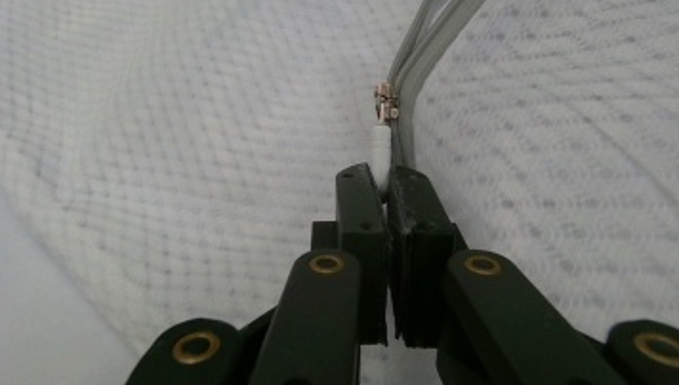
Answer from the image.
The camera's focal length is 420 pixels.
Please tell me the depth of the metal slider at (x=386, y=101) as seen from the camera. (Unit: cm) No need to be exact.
~12 cm
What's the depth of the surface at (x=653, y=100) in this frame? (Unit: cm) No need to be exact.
~14 cm
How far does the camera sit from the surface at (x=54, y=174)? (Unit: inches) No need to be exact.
~6 in
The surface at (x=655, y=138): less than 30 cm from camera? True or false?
True
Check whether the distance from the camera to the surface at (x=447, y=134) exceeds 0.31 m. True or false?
False
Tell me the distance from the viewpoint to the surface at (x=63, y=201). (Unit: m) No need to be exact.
~0.16 m
